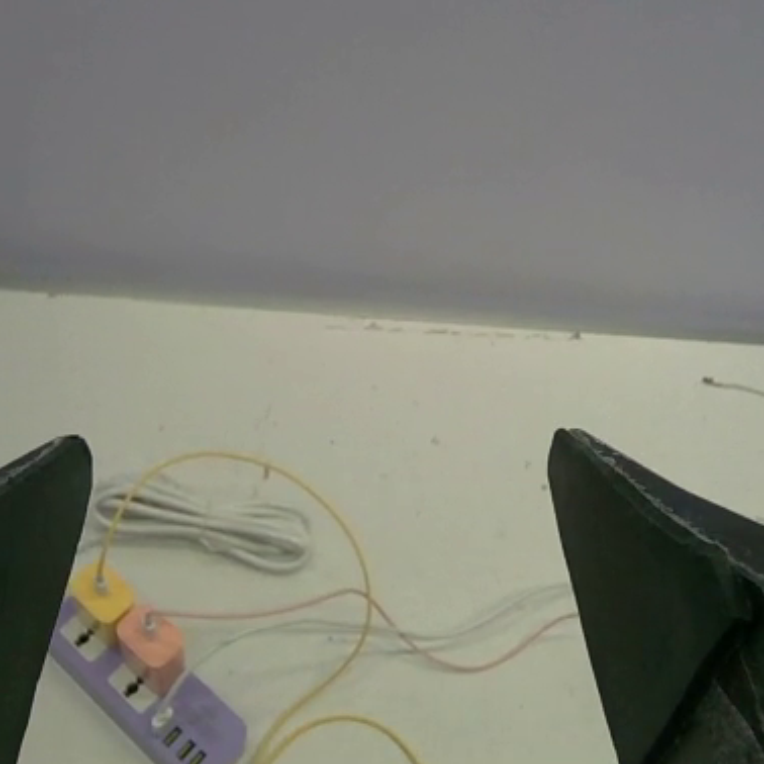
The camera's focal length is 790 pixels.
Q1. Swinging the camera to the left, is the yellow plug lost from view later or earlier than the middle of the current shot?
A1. later

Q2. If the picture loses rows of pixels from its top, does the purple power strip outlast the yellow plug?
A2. yes

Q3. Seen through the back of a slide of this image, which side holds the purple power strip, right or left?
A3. right

